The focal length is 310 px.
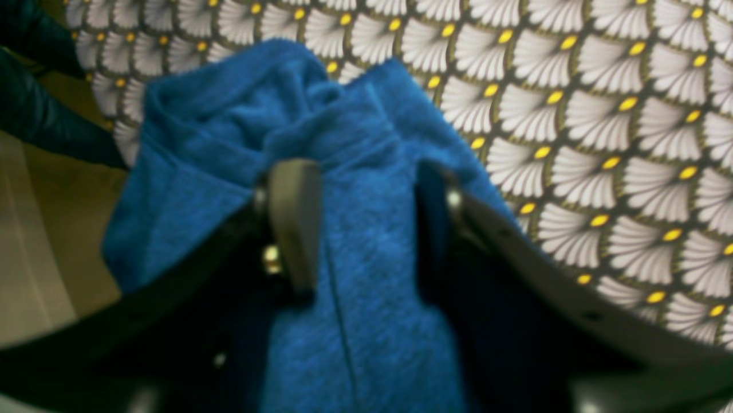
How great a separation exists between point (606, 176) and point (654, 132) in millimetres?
27

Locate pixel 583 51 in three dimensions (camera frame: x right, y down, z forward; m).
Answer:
(0.098, -0.070, 0.141)

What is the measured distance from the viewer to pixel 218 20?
0.595ft

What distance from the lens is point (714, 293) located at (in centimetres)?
12.5

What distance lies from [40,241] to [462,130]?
157.1cm

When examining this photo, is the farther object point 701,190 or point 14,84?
point 14,84

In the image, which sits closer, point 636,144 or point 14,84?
point 636,144

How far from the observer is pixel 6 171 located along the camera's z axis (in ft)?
3.725

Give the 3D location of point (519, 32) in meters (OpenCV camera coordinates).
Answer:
(0.072, -0.083, 0.148)

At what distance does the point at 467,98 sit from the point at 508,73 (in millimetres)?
22

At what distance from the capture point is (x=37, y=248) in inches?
43.25

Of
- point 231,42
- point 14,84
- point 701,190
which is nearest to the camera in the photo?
point 701,190

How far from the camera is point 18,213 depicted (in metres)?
1.097

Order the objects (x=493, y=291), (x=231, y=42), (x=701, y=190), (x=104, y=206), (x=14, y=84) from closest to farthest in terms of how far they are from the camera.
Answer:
(x=493, y=291), (x=701, y=190), (x=231, y=42), (x=14, y=84), (x=104, y=206)

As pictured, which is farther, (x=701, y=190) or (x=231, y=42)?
(x=231, y=42)

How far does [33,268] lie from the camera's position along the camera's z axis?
1.051 meters

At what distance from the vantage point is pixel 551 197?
0.456ft

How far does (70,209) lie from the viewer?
1184 mm

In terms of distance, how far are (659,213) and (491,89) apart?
0.289 ft

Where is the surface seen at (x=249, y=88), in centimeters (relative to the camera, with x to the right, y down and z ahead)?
(-5.5, -5.6, 14.8)

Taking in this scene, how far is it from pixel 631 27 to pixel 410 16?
0.326ft

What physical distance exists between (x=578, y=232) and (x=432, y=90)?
9.3 cm

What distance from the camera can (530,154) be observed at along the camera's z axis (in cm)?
14.2
